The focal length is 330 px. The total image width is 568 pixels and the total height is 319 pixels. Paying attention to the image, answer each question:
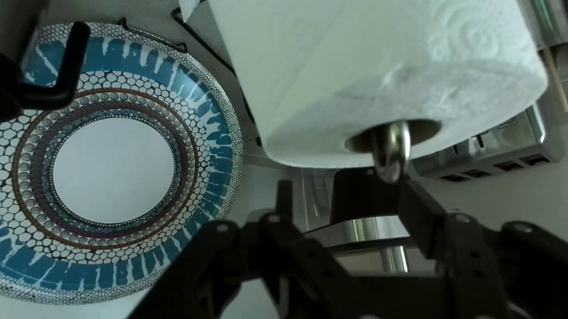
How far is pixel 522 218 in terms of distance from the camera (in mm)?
788

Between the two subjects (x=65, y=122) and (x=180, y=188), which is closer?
(x=65, y=122)

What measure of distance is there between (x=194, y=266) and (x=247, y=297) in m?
0.683

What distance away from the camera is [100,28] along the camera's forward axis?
1.403 ft

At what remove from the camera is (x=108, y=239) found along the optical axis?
0.509 metres

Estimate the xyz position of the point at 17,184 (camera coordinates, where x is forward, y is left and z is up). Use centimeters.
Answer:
(42.3, 34.8, -3.1)

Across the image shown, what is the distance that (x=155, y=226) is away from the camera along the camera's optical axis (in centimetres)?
55.4

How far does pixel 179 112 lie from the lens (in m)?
0.541

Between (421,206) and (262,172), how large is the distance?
66.4 centimetres

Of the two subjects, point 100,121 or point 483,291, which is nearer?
point 483,291

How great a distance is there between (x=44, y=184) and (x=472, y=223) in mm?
510

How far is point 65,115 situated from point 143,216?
0.634ft

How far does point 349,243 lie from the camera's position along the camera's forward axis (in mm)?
384

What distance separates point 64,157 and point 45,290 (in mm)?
194

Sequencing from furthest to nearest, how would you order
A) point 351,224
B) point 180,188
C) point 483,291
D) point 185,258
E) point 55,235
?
point 180,188, point 55,235, point 351,224, point 185,258, point 483,291

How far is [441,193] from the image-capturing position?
91.8 cm

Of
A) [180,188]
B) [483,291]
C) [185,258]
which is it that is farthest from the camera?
[180,188]

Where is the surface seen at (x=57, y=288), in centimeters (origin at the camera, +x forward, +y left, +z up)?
(47.5, 33.3, -18.6)

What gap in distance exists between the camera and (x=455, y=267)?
89 mm

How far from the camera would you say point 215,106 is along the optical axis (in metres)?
0.570

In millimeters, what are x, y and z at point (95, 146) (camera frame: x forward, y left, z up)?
(474, 277, 21)

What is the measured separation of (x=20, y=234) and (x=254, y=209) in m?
0.456

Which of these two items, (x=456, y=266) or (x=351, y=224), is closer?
(x=456, y=266)
